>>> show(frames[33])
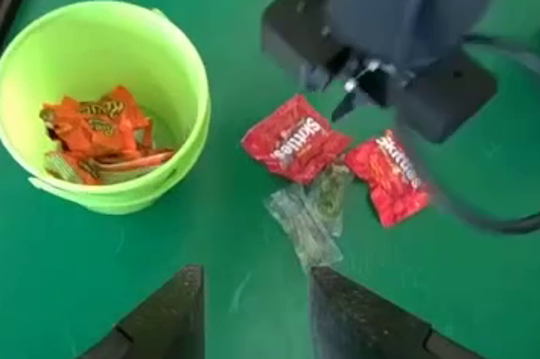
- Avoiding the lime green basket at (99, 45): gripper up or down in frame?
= down
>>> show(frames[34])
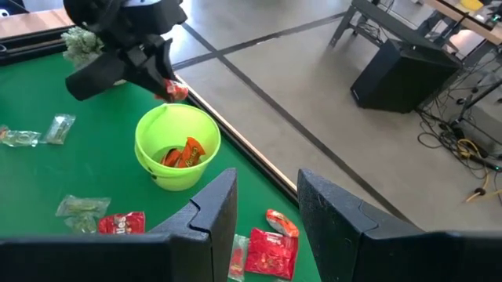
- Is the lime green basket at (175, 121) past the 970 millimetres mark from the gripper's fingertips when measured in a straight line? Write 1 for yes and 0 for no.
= 0
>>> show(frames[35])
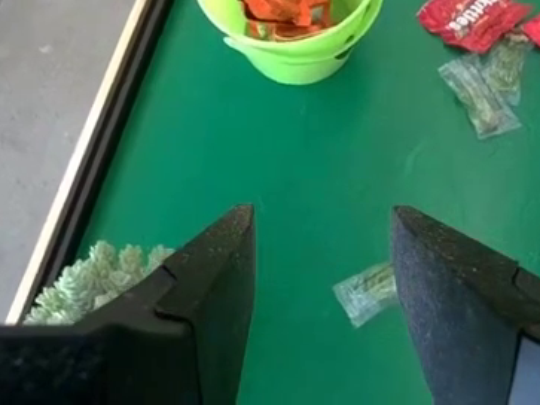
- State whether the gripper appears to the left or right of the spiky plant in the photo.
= right
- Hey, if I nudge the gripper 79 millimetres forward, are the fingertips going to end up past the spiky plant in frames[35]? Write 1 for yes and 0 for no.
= 0
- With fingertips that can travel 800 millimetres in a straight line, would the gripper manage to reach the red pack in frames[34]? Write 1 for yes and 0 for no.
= 1
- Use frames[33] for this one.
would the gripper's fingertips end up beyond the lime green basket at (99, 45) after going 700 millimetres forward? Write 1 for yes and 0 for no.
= 1
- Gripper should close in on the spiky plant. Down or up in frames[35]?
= down
